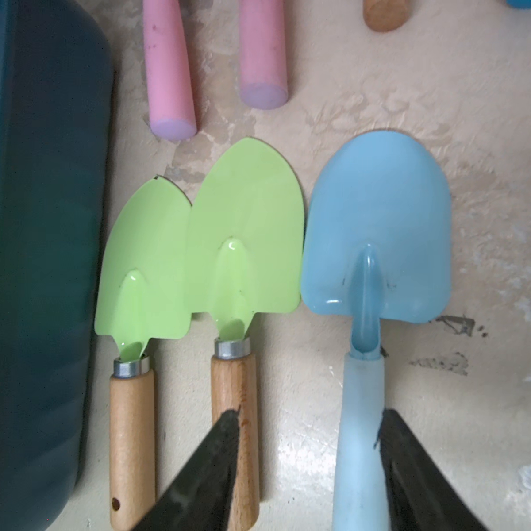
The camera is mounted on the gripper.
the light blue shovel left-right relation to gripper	Right.
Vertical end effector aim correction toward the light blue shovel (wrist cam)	Up.
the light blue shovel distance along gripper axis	5.2 centimetres.
